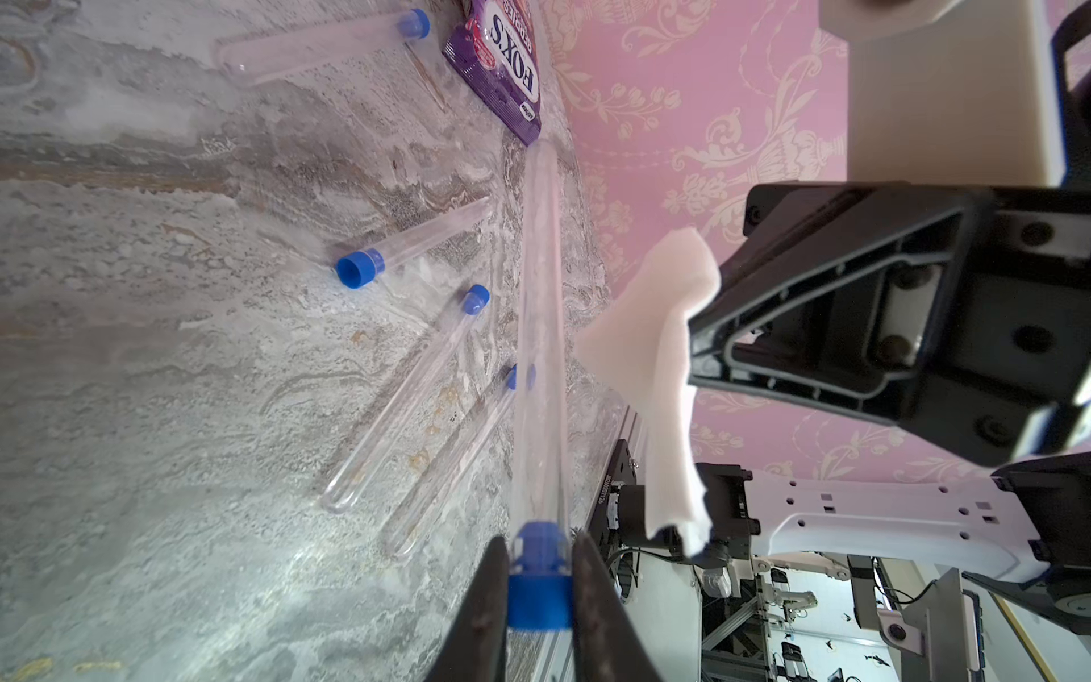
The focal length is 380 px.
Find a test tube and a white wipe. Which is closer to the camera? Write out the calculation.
Test tube: at (350, 481), depth ≈ 17.9 cm
White wipe: at (634, 344), depth ≈ 10.3 cm
Depths: 10.3 < 17.9
Closer to the camera: white wipe
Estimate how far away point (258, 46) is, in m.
0.17
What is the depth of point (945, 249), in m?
0.10
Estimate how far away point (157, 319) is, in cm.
12.8
